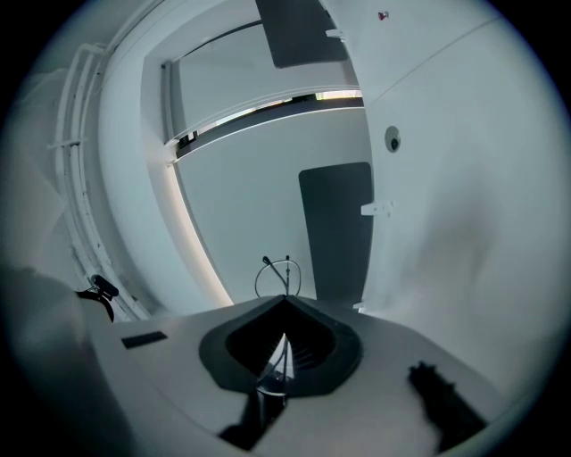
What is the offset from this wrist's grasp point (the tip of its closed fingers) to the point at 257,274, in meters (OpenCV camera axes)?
(-0.197, 0.237, 0.745)

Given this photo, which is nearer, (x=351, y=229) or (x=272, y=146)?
(x=351, y=229)

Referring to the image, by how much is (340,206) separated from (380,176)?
6.40 inches

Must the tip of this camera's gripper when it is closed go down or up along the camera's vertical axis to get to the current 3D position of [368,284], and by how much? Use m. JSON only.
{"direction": "down", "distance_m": 0.201}

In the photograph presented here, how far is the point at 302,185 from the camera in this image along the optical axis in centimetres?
41.7

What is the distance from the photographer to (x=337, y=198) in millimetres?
424

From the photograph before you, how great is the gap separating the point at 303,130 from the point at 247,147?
268 millimetres

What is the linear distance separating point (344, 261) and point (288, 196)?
0.39 m

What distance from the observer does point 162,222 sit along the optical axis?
0.60 m

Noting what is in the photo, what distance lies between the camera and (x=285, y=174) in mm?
593

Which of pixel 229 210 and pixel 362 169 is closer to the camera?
pixel 362 169

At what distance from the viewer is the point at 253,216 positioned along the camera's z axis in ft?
2.28

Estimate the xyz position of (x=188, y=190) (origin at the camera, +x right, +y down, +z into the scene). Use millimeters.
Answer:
(-588, -236, 672)

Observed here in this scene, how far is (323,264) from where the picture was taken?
540mm

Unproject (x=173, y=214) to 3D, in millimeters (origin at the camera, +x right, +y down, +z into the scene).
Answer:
(-686, -95, 659)

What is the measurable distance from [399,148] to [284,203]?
1.651ft

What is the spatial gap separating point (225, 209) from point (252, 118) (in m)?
0.51

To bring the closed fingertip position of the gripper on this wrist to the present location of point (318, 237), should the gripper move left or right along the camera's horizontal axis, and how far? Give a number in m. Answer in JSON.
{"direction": "right", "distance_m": 0.120}

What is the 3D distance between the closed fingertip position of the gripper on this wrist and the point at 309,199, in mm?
371

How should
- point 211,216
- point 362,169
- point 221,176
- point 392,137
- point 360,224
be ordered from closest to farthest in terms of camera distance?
point 392,137 → point 362,169 → point 360,224 → point 221,176 → point 211,216

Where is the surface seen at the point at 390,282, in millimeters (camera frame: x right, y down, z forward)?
(341, 174, 372)

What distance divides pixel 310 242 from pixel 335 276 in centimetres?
20.8

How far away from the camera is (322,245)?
502 mm

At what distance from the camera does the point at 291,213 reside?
665mm

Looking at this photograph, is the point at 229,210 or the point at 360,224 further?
the point at 229,210

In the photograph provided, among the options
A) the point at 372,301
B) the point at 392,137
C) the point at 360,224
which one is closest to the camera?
the point at 392,137

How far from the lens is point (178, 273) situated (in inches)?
30.15
